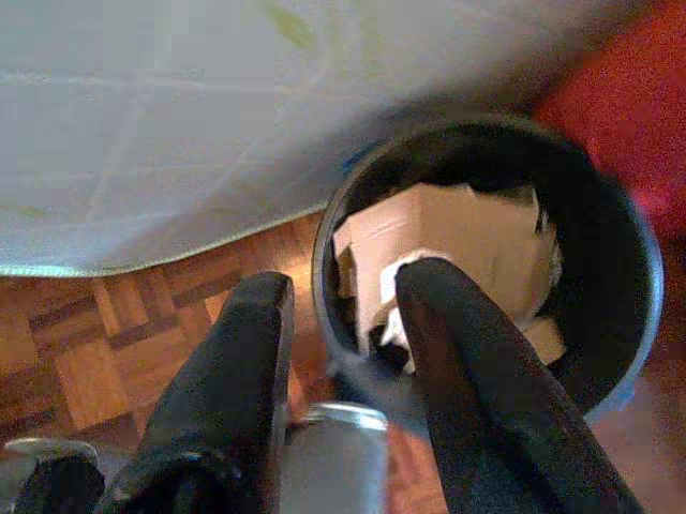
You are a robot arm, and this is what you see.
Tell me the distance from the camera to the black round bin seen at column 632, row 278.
It's about 14.7 in away.
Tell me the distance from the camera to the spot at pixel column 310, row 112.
It's about 13.8 in away.
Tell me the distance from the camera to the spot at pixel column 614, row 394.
It's about 14.2 in away.
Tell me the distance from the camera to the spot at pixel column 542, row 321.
It's about 17.8 in away.
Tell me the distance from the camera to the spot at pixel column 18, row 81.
It's about 7.8 in away.
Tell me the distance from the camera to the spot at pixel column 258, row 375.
It's about 2.4 in away.
